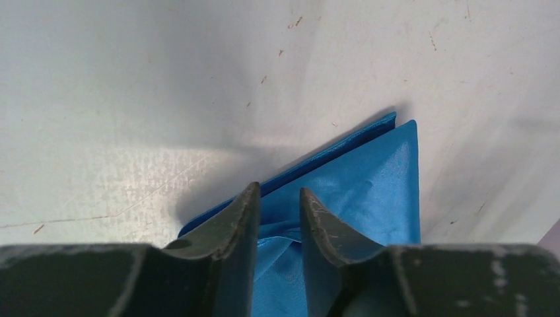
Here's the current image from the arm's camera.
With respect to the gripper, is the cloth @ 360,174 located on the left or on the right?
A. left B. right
B
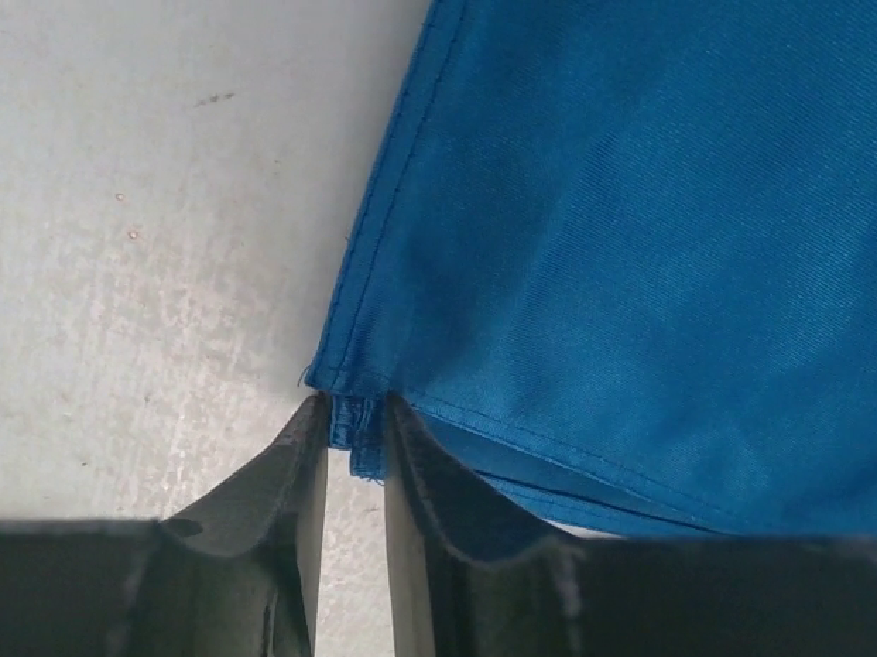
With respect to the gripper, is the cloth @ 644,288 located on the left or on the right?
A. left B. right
B
